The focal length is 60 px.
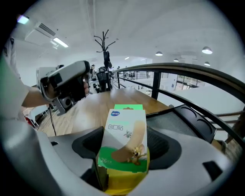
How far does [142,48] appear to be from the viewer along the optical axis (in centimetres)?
410.2

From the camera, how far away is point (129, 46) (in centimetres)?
380.0

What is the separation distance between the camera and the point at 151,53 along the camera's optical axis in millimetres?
4528

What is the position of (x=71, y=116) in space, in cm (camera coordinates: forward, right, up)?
(30.7, -34.7, -11.6)

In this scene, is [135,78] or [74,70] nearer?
[74,70]

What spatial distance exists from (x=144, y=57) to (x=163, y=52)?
111.27 inches

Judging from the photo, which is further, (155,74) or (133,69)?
(133,69)

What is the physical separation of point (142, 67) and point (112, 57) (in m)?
5.140

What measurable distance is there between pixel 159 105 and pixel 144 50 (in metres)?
6.281

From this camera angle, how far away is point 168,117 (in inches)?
9.74

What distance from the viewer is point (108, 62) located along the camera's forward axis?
0.988 meters

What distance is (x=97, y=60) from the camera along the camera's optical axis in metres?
4.065

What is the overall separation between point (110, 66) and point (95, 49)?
434.9cm

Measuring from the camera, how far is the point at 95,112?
13.59 inches

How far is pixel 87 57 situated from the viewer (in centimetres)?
355.2

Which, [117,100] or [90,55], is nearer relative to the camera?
[117,100]

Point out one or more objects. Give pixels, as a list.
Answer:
- yellow container (123, 181)
- small package (126, 141)

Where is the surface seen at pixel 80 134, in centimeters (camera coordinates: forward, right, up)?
(20.2, -19.4, -15.7)
